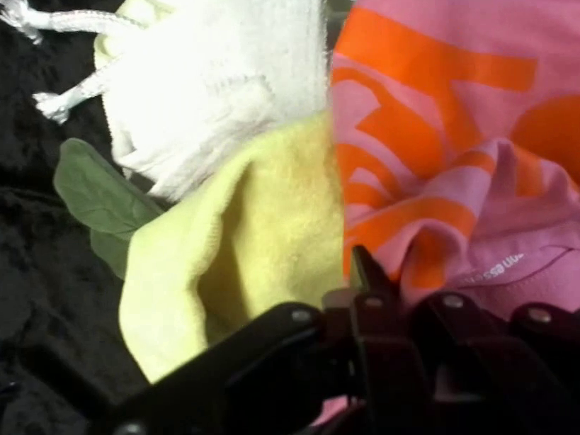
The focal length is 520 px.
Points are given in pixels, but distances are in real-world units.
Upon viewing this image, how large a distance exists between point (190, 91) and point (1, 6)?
0.594ft

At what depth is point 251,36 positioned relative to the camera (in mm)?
283

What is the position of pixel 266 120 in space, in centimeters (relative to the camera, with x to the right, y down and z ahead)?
(-1.3, -5.5, 29.5)

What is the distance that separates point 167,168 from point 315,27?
0.13 metres

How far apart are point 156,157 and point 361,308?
23.6 centimetres

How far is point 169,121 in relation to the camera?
0.33 metres

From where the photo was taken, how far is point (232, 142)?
1.026ft

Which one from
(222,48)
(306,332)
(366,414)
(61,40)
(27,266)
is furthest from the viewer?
(27,266)

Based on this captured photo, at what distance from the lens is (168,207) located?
13.20 inches

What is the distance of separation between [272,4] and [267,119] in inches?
2.41

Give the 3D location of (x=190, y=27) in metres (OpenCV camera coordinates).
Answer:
(-0.060, -0.114, 0.312)

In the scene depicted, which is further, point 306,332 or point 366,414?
point 306,332

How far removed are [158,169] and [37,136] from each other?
0.12 m

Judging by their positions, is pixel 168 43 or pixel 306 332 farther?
pixel 168 43

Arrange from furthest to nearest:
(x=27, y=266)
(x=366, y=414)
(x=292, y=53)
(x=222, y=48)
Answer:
(x=27, y=266) > (x=222, y=48) > (x=292, y=53) > (x=366, y=414)

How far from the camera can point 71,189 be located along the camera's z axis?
31.9 cm

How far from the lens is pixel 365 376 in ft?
0.31

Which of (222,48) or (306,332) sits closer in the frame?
(306,332)

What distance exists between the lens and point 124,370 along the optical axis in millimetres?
393

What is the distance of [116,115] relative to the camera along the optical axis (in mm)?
350

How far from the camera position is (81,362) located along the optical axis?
0.40 meters

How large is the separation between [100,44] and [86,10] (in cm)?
2.2

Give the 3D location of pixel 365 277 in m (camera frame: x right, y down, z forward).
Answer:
(0.021, 0.017, 0.144)
